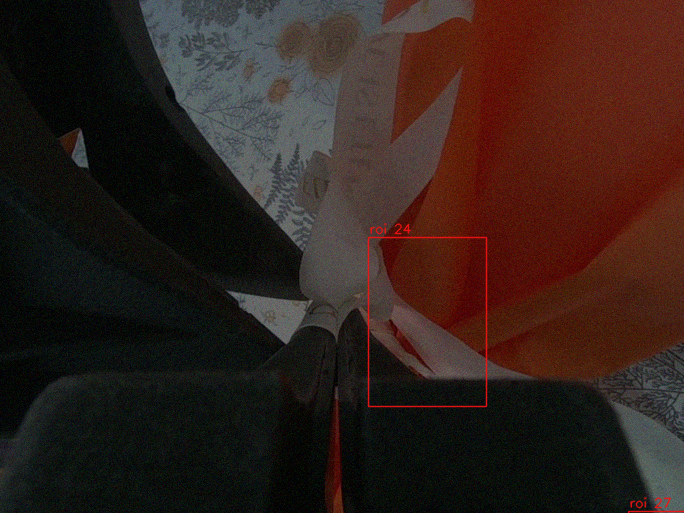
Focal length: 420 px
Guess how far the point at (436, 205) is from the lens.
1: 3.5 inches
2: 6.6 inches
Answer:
2
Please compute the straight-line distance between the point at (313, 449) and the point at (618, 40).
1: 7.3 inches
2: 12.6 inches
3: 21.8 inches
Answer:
1
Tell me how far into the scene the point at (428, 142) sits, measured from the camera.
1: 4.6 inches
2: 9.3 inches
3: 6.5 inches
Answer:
3
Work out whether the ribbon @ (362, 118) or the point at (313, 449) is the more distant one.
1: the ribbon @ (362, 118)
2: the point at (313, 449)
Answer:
1
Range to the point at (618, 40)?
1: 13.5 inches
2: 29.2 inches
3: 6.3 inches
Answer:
3
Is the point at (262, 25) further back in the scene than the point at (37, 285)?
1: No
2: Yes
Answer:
2
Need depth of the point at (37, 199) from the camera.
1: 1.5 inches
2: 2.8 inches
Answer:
2
